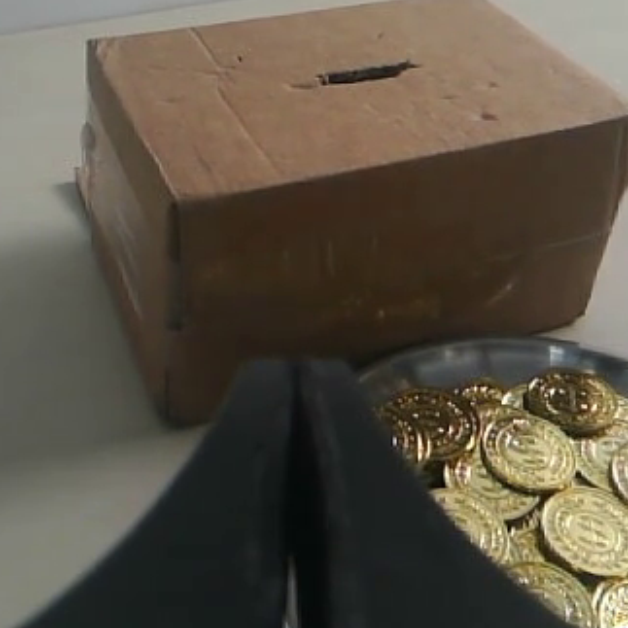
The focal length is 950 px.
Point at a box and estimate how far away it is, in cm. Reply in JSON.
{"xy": [360, 183], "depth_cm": 33.5}
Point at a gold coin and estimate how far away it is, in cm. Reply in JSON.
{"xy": [593, 533], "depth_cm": 32.4}
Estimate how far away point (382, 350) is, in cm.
38.6
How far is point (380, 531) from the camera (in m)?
0.079
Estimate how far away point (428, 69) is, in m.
0.398
